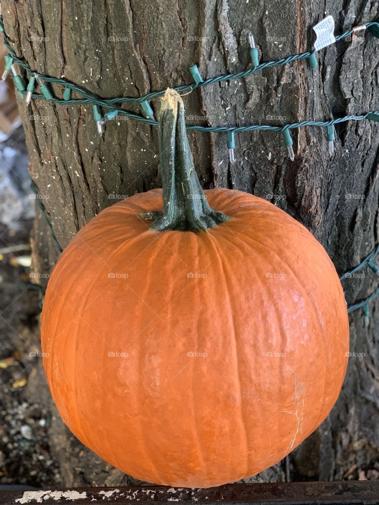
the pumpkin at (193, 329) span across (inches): 10
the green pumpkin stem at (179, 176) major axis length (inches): 5
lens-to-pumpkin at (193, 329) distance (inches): 23
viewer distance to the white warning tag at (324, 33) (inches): 28
